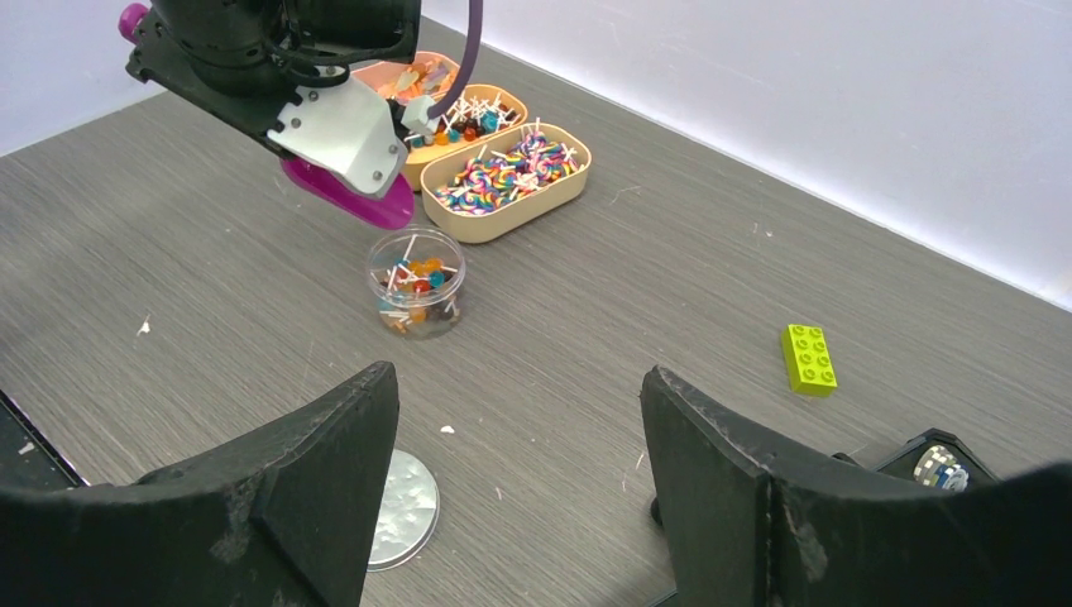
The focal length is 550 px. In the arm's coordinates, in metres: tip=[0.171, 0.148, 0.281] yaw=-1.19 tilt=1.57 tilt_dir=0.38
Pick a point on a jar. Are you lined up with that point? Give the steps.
Jar: pixel (416, 281)
Going straight down, the gripper lands at: (489, 603)
Error right in the picture ~ -0.076 m
Error up in the picture ~ 0.245 m
Picture right, in the arm's axes = (cos(yaw), sin(yaw)) = (cos(-1.19), sin(-1.19)) = (0.372, -0.928)
Picture up, in the arm's axes = (-sin(yaw), cos(yaw)) = (0.928, 0.372)
Move = error right * picture right + error up * picture up = -0.076 * (0.372, -0.928) + 0.245 * (0.928, 0.372) = (0.199, 0.162) m
Target = tip + move = (0.171, 0.148) + (0.199, 0.162) = (0.370, 0.310) m
Length of the move = sqrt(0.199**2 + 0.162**2) = 0.257 m
Lined up (within 0.02 m)? 0.257 >= 0.02, so no
